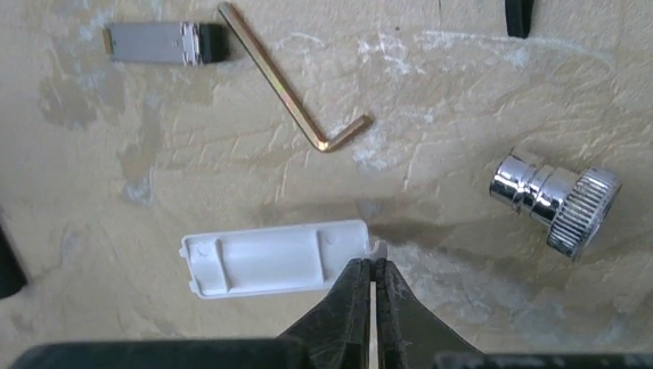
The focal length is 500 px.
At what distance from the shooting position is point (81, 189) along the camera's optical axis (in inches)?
9.59

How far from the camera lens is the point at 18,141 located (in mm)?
257

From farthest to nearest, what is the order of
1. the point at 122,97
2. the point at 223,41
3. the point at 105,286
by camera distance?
the point at 105,286 > the point at 122,97 > the point at 223,41

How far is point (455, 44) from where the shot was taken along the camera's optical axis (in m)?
0.134

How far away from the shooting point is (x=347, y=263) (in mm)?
138

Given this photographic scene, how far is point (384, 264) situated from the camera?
0.134m

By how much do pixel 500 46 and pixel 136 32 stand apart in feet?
0.412

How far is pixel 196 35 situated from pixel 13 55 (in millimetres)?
123

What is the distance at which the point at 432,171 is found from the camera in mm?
149

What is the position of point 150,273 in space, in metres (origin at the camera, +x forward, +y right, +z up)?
(0.237, -0.080, -0.041)

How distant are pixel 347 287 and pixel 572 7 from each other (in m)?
0.088

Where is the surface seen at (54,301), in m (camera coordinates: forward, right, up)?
(0.290, -0.150, -0.065)

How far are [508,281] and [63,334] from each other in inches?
10.22

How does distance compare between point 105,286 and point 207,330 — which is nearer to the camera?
point 207,330

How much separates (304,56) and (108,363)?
0.136m

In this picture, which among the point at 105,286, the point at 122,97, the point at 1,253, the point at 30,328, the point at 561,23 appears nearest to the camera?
the point at 561,23

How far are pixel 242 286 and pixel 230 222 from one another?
0.046 meters

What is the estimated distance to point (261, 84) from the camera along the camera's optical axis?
6.78 inches

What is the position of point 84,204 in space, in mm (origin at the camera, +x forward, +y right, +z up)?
(246, -113, -9)

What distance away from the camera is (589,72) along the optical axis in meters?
0.118

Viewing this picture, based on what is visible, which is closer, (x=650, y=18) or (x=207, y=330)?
(x=650, y=18)

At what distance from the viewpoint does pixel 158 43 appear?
17.6cm

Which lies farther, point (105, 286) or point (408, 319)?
point (105, 286)
